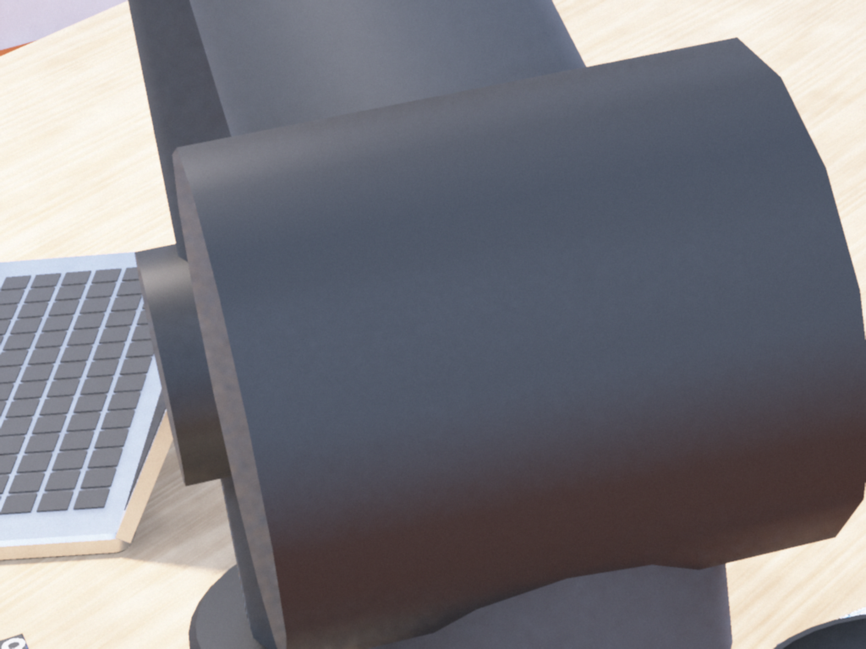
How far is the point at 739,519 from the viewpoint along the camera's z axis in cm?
37.4

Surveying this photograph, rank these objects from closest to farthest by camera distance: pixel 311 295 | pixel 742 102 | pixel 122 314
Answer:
pixel 311 295 → pixel 742 102 → pixel 122 314

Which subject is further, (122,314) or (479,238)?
(122,314)

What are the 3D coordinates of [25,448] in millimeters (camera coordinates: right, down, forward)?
(-217, 66, 1119)

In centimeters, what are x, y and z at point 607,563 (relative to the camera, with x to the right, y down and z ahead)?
(3.1, 4.3, 37.4)

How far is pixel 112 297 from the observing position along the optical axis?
126.3 cm

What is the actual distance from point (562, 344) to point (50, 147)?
1196mm

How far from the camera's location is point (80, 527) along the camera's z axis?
3.438 ft

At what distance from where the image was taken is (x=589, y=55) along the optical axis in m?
1.541

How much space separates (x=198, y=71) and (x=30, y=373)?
1.472 ft

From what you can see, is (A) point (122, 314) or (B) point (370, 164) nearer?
(B) point (370, 164)

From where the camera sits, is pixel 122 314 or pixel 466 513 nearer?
pixel 466 513

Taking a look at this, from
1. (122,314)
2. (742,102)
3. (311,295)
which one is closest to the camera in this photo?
(311,295)

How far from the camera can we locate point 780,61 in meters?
1.493

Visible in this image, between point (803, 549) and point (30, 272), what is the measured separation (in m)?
0.547

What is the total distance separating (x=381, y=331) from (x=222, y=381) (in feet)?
0.180

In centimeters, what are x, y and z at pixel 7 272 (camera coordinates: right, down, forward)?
(-26.5, -3.2, 130.7)

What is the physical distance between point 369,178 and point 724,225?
6.1 centimetres

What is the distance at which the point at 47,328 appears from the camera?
123.5 cm

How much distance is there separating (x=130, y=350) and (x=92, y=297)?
3.06 inches

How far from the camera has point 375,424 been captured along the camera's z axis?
0.347 metres

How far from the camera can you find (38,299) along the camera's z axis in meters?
1.268

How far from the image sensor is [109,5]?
392.1 cm
